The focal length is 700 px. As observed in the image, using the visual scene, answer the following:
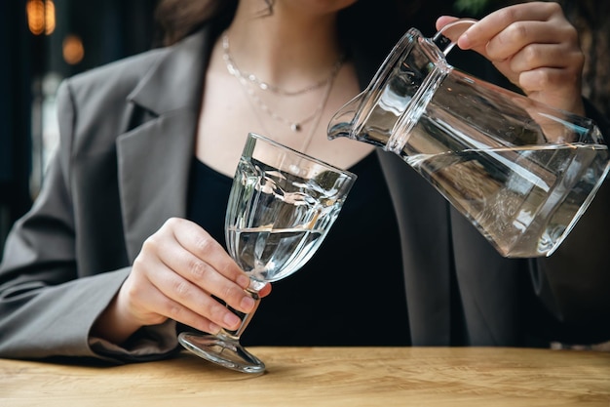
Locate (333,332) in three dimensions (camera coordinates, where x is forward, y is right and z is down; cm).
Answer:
(127, 5, 23)

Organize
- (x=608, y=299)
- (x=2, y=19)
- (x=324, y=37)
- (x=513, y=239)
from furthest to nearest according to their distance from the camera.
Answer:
1. (x=2, y=19)
2. (x=324, y=37)
3. (x=608, y=299)
4. (x=513, y=239)

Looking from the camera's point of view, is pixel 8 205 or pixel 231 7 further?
pixel 8 205

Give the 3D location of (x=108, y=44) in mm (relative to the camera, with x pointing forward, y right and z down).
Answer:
(3734, -1050, -850)

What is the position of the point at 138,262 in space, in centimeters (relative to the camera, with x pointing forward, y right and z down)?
(87, -21, 7)

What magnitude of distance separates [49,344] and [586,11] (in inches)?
63.0

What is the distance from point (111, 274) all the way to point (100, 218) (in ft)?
1.10

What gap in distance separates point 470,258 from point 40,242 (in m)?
0.78

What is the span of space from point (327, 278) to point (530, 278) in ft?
1.19

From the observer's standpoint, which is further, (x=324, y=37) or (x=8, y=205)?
(x=8, y=205)

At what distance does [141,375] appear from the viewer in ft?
2.77

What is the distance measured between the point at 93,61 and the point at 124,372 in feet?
10.1

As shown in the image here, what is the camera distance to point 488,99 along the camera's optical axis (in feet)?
2.47

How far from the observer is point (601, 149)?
741mm

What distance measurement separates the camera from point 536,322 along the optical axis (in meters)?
1.29

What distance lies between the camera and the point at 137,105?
137 cm

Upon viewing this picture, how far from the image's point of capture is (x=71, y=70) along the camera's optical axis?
352 centimetres

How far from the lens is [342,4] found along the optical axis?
1.17 m

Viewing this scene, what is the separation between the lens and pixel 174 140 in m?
1.30

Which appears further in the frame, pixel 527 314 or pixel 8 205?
pixel 8 205

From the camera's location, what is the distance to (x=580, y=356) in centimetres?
96

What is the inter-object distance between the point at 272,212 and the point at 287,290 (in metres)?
0.51

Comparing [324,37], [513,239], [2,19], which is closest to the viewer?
[513,239]
